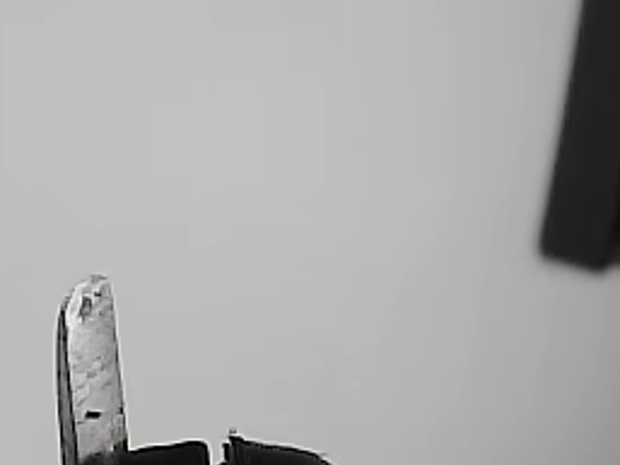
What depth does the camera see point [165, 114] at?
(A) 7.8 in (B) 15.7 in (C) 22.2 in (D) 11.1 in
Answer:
D
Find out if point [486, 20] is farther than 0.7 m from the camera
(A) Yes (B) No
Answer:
B
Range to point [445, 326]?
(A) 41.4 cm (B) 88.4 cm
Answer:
A
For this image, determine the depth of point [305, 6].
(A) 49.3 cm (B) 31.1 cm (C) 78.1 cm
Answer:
B
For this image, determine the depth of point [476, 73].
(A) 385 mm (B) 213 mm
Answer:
A
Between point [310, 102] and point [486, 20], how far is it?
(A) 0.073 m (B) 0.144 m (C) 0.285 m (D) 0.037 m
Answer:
A
